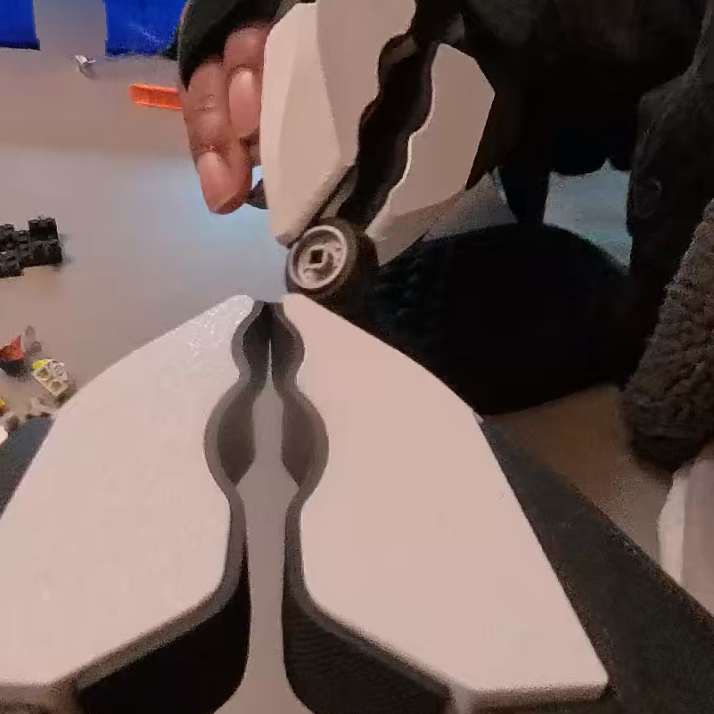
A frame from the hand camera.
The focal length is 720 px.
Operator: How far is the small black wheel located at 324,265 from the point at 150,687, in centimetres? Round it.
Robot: 11
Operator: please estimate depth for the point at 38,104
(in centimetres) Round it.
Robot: 56
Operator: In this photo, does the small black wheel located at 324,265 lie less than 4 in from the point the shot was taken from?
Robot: no
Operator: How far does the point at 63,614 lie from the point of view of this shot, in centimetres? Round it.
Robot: 7
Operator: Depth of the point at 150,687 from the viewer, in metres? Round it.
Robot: 0.07
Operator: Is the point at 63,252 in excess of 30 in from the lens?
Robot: no
